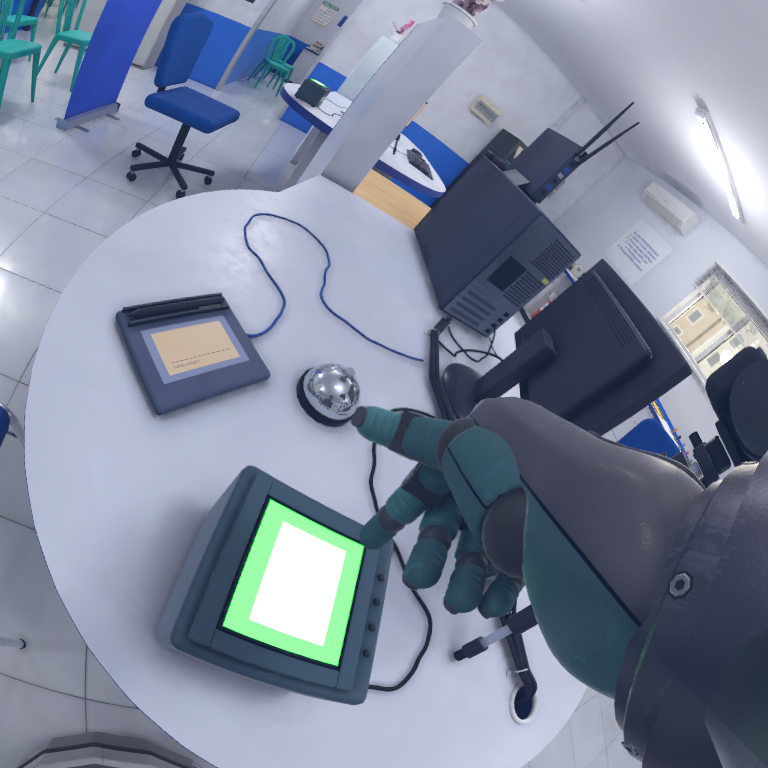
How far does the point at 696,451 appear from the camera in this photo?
27.9cm

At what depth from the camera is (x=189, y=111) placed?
1332 mm

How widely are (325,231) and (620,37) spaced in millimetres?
3026

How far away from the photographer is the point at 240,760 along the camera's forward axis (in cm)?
18.4

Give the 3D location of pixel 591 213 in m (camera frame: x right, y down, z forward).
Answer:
(2.869, -2.358, 4.323)

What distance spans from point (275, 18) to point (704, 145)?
5030 millimetres

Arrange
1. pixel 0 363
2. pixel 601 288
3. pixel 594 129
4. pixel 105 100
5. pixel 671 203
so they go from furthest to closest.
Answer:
pixel 594 129 → pixel 671 203 → pixel 105 100 → pixel 0 363 → pixel 601 288

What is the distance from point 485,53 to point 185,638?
4.993 m

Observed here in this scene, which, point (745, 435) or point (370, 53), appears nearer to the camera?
point (745, 435)

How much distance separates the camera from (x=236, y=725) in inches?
8.07

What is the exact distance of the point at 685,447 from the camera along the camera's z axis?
104.79 inches

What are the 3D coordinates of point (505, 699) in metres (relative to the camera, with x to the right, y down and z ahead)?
(0.162, 0.421, 0.363)

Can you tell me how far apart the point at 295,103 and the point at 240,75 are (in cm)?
396.5

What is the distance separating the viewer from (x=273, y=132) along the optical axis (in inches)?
123.55

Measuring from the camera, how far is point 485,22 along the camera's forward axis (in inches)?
106.79

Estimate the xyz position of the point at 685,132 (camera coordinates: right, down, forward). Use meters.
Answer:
(2.572, -2.146, 1.977)

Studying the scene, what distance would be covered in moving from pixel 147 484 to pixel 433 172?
101.95 inches

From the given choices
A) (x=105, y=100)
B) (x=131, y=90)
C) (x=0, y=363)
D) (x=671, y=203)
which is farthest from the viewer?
(x=671, y=203)

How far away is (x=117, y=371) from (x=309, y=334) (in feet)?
0.940

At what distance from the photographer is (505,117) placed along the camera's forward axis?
12.037 feet

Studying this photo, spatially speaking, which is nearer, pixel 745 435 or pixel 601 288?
pixel 745 435

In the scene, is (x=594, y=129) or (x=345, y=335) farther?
(x=594, y=129)

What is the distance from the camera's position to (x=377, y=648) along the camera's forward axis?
0.328 m
